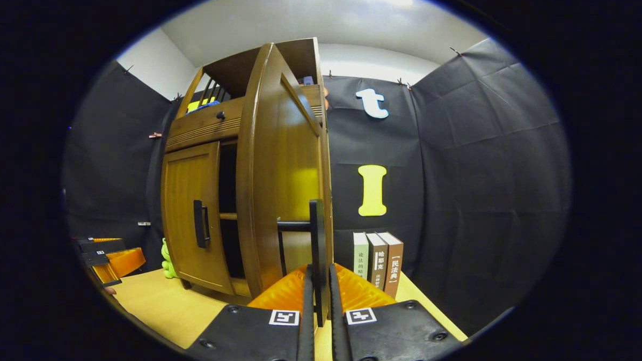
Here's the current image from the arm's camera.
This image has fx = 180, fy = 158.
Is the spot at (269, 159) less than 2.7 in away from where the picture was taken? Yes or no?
No

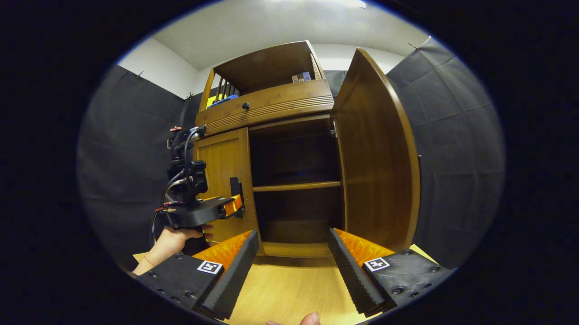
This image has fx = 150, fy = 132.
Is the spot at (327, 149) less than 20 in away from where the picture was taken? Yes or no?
No

